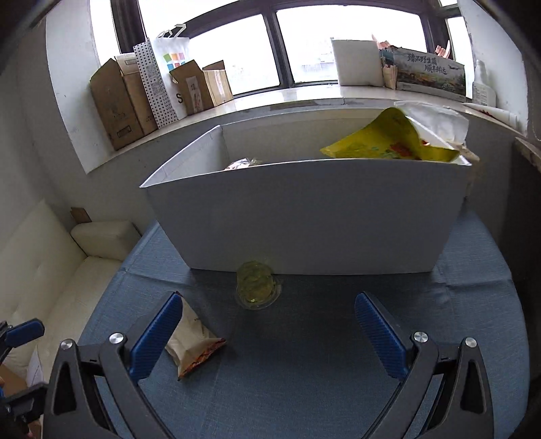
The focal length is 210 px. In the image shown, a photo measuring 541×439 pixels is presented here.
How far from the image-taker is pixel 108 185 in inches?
23.23

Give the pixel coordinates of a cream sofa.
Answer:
(51, 280)

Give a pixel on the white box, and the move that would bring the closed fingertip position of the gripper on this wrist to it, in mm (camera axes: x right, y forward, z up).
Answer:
(304,220), offset (28, 26, 47)

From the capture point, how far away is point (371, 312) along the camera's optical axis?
0.089 m

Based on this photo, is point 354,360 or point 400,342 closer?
point 400,342

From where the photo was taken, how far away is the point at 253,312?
18.7cm

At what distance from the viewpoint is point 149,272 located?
0.850 ft

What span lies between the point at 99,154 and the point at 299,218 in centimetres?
93.6

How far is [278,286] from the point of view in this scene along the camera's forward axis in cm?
20.3

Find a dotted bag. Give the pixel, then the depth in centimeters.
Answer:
(154, 84), 54.4 centimeters

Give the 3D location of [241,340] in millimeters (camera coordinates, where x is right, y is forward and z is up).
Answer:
(-22, 167, -95)

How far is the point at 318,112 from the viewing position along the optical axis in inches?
10.45

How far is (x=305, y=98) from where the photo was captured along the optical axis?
0.340 m

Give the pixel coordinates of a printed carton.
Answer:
(429, 73)

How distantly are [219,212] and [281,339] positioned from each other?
119 mm

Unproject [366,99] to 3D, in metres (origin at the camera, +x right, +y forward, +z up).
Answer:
(0.179, 0.286, 0.242)

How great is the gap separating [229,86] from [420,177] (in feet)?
3.065

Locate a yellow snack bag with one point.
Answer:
[389, 138]

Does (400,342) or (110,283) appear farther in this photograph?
(110,283)

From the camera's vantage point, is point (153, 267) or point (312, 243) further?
point (153, 267)

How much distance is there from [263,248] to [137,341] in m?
0.137

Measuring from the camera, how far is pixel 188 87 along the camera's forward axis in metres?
0.596
